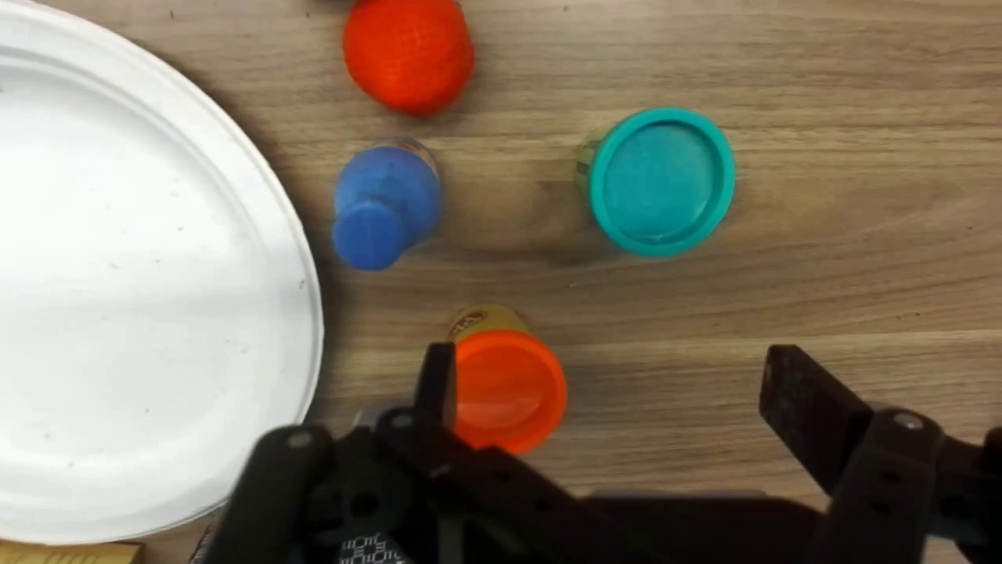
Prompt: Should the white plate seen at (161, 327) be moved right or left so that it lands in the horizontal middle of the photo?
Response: right

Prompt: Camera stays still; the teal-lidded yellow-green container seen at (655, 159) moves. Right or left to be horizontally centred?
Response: left

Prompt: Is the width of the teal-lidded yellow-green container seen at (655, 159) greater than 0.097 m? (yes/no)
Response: no

